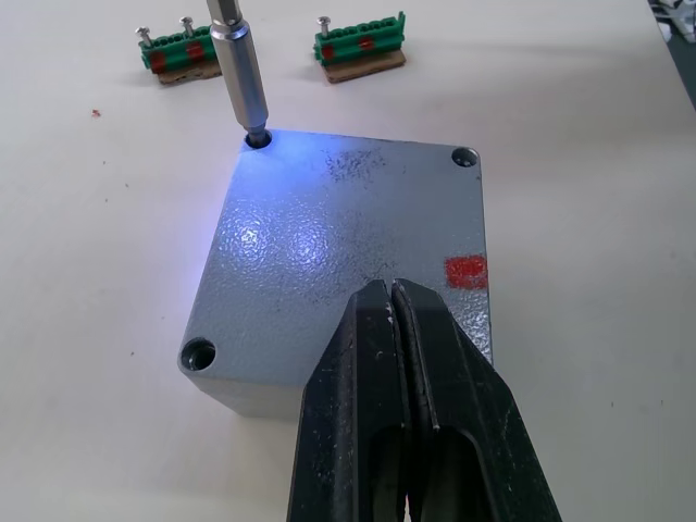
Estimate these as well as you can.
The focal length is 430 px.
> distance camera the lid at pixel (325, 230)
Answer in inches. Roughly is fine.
4
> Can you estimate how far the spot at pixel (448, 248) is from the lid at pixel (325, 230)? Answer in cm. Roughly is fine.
3
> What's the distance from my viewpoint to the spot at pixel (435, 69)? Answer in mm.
220
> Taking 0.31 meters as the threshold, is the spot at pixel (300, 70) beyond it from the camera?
nope
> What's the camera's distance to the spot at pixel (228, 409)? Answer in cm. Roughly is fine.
14
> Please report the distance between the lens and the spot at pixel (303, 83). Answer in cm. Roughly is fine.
21
